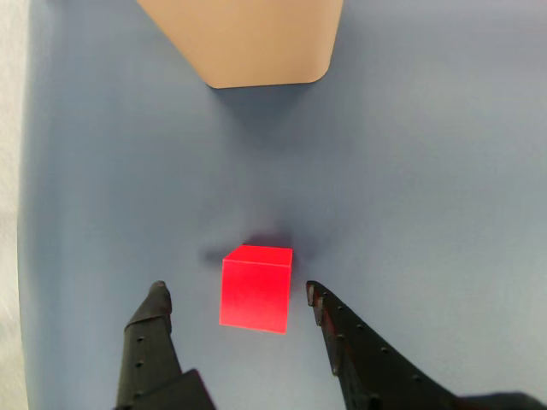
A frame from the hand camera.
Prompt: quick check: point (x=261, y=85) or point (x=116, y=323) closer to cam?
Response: point (x=261, y=85)

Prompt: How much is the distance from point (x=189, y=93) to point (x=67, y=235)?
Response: 0.146 meters

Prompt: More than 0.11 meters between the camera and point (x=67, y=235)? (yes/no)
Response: yes

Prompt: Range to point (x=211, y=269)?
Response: 0.157 meters

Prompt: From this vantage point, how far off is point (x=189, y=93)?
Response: 0.146 meters

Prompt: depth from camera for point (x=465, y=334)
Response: 0.145 meters

